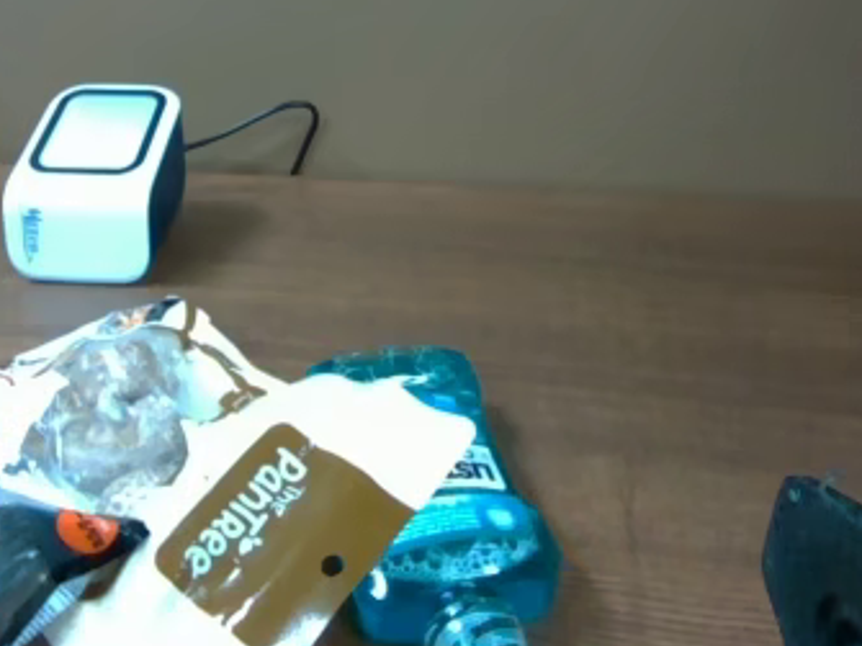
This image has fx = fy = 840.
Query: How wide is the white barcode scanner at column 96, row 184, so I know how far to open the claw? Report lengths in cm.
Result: About 10.5 centimeters
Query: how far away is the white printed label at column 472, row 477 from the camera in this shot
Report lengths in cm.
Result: About 30.3 centimeters
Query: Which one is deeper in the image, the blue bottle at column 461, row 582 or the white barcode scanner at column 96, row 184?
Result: The white barcode scanner
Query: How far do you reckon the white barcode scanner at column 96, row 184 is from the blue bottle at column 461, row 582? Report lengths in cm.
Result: About 31.5 centimeters
